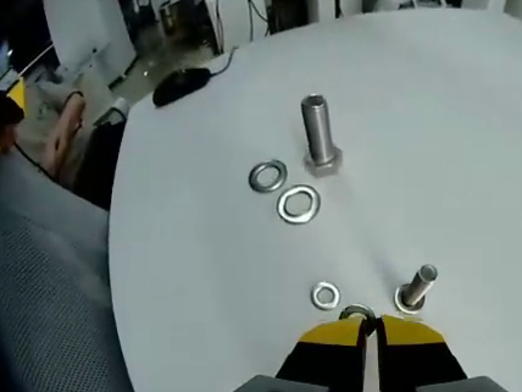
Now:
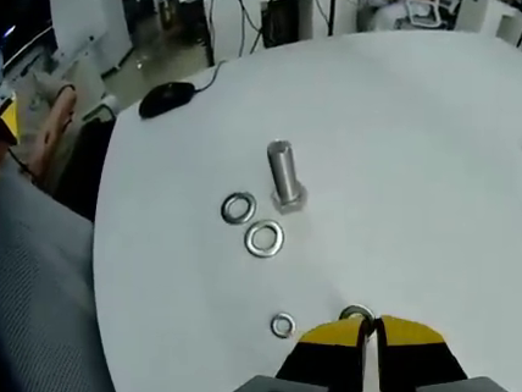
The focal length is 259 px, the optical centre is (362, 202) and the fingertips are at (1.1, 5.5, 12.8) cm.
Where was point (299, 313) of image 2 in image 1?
[342, 282]
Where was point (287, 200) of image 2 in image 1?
[321, 162]
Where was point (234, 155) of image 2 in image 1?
[259, 128]
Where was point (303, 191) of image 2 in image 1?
[338, 152]
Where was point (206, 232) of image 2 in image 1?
[233, 204]
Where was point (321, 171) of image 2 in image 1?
[353, 135]
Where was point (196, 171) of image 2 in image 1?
[219, 147]
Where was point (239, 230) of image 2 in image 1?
[269, 198]
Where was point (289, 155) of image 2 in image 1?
[324, 112]
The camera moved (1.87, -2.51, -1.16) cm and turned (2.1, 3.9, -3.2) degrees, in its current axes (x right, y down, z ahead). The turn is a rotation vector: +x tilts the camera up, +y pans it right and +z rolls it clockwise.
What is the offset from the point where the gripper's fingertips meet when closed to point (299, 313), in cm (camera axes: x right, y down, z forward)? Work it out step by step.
In image 1: (342, 282)
Lens distortion: too large to triangulate
Depth ≈ 17.8 cm
Right of the camera ≈ -4.8 cm
Down from the camera ≈ 8.4 cm
Offset = (right, down, depth) − fingertips = (-4.8, 8.4, 17.8) − (1.1, 5.5, 12.8) = (-5.9, 2.9, 5.0) cm
Between the fingers? no
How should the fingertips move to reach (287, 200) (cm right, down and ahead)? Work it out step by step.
In image 1: (321, 162)
Lens distortion: small
Without the rotation = (321, 162) rotated by (-2.1, -3.9, 3.2) degrees = (305, 168)
Disparity in y = 168 − 200 = -32 px
Pixels from centre = 168 − 202 = -34 px
Depth = (focal length × move down − pixels from centre × move ahead) / disparity = (259 × (-2.51) − (-34) × (-1.16)) / (-32) = (-650.09 − 39.44) / (-32) = -689.53 / (-32) = 21.5 cm
Right of the camera ≈ -6.4 cm
Down from the camera ≈ -0.1 cm
Offset = (right, down, depth) − fingertips = (-6.4, -0.1, 21.5) − (1.1, 5.5, 12.8) = (-7.5, -5.6, 8.7) cm
Between the fingers? no
